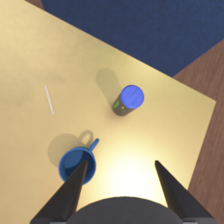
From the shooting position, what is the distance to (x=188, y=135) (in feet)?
1.613

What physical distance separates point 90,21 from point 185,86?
0.753 metres

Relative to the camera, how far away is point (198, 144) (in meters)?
0.491

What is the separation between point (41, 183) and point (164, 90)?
17.11 inches

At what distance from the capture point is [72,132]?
0.447m

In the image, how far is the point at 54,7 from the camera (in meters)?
1.013

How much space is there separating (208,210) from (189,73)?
1266 millimetres

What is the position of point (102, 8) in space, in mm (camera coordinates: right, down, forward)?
(-52, -542, 848)

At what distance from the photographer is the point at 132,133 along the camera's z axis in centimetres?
46.9

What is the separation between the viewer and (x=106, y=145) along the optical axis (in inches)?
17.86

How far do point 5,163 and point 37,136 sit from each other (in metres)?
0.096

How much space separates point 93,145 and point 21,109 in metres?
0.223

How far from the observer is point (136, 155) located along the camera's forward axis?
46.1 cm

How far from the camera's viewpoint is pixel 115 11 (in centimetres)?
82.4

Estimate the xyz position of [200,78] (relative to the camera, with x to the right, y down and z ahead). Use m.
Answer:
(0.896, -0.340, 1.604)

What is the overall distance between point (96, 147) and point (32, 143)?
0.548ft

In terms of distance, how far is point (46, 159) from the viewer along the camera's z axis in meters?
0.428

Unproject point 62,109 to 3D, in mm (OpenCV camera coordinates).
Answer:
(-137, -5, 454)
